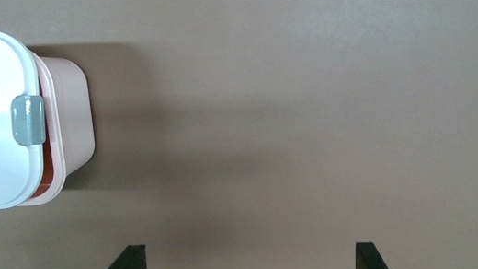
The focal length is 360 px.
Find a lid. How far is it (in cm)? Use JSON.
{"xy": [12, 133], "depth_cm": 48.9}
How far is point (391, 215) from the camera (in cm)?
64.8
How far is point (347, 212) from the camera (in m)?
0.653
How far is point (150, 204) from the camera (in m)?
0.674
